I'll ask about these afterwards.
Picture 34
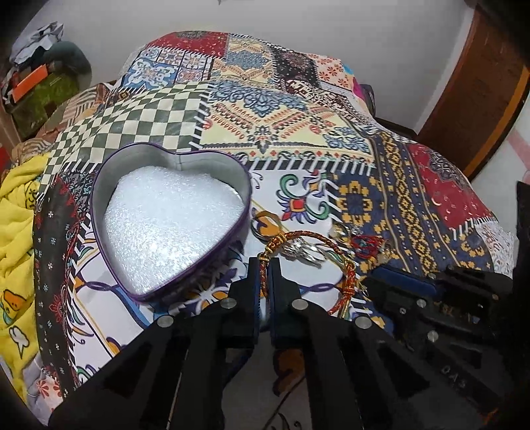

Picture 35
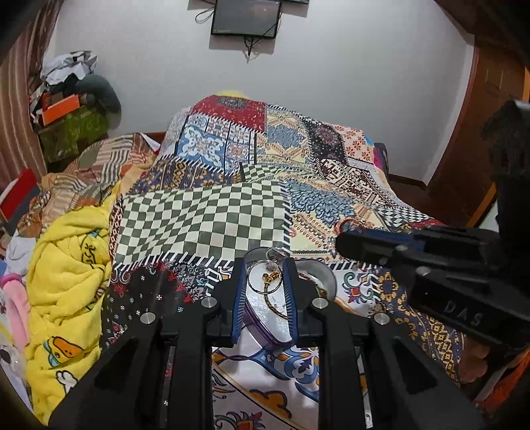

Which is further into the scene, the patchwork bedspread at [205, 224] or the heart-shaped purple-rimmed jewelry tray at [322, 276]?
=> The patchwork bedspread is deeper.
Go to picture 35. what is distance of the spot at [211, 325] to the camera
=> Somewhere near 7.3 centimetres.
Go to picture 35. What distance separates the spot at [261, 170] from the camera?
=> Roughly 44.5 centimetres from the viewpoint.
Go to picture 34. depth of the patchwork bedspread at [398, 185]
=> Looks like 18.9 centimetres.
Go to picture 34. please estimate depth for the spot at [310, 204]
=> 16.1 centimetres.
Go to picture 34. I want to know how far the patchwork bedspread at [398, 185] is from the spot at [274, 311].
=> Close to 19.3 centimetres.
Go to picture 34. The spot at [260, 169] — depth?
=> That's 16.6 centimetres.
